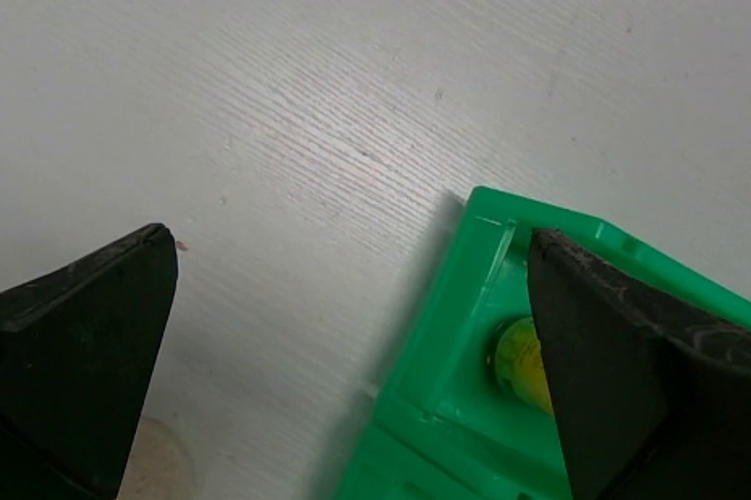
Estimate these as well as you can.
How far does the green tray located at (457, 463) sit to either side of the jaws? A rough figure will do. Tell me briefly.
Answer:
Something like 4 centimeters to the right.
The small bottle located at (515, 361): left or right of the hand? Tell me briefly.
Answer:
The small bottle located at (515, 361)? right.
How far must you still advance to be level with the small bottle located at (515, 361)? A rough figure will do. Tell me briefly.
Answer:
About 4 centimeters.
